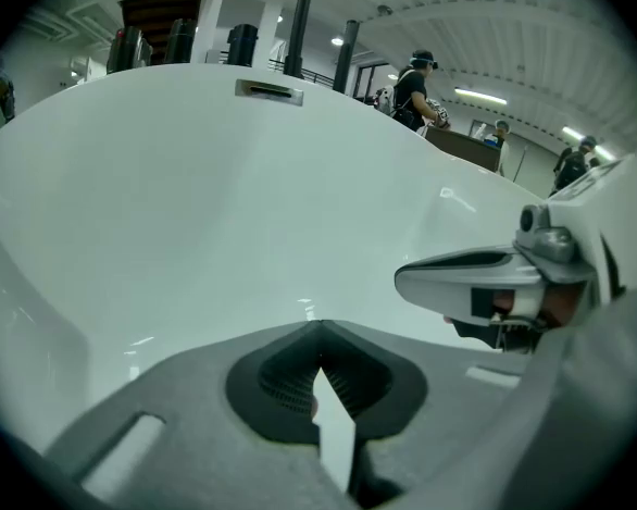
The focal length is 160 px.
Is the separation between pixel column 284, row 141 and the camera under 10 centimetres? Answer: no
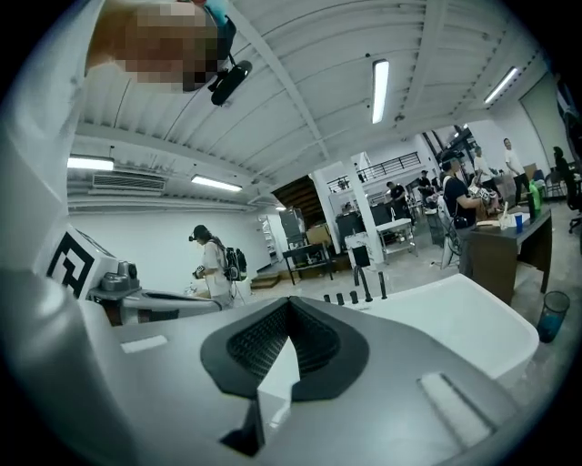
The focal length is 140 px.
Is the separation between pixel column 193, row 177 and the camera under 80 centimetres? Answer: no
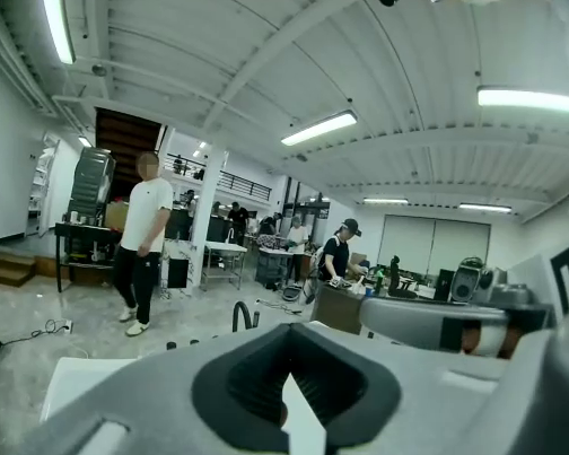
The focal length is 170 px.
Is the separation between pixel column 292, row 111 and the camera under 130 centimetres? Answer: no
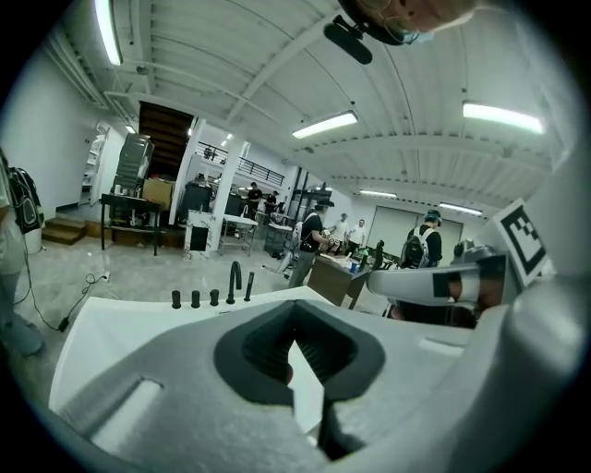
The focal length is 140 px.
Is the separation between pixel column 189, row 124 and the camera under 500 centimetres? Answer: yes
